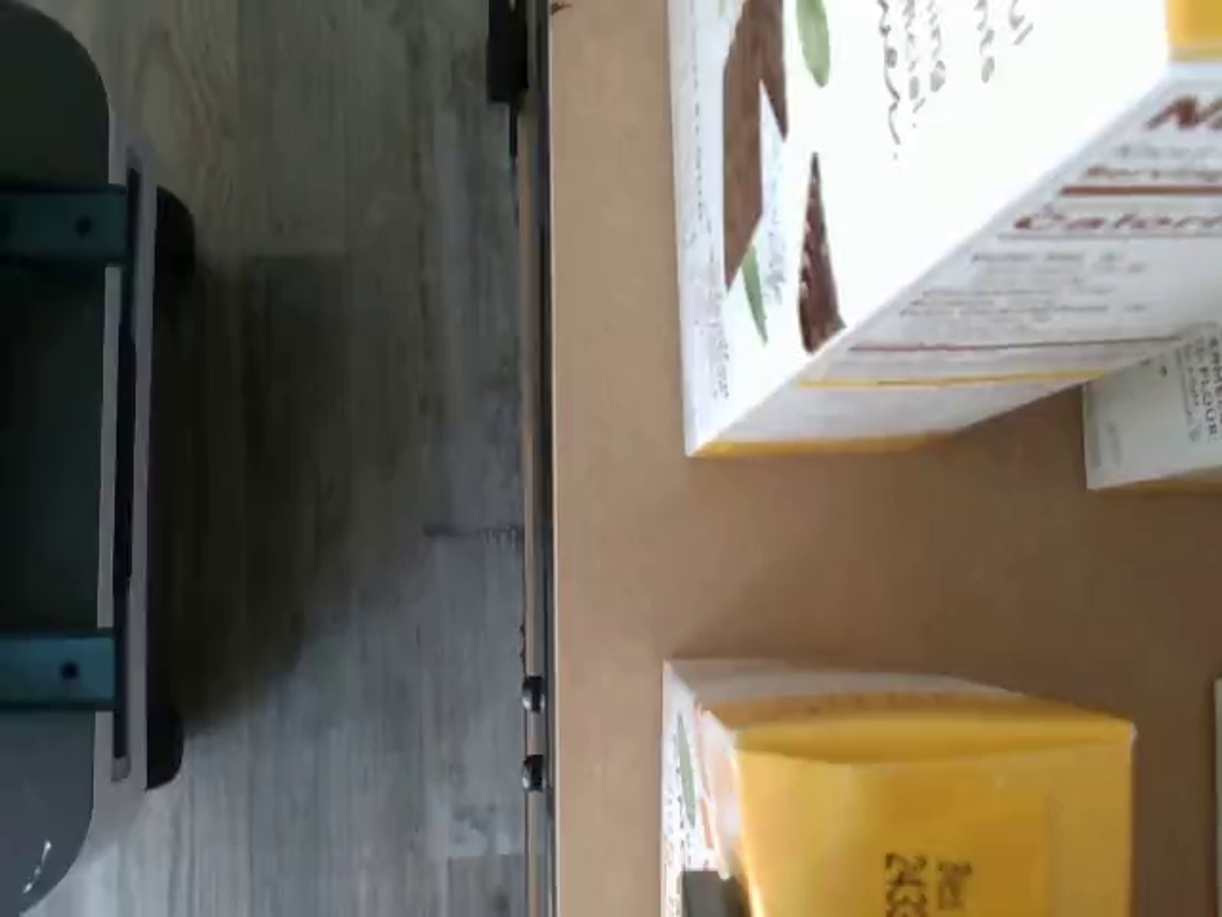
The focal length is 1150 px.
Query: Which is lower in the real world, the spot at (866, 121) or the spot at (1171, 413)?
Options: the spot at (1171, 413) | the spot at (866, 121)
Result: the spot at (1171, 413)
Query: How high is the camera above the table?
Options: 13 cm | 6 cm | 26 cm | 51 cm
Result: 26 cm
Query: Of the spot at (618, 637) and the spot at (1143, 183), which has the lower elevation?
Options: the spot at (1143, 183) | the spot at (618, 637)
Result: the spot at (618, 637)
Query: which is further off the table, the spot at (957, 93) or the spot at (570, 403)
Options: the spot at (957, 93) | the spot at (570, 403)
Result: the spot at (957, 93)
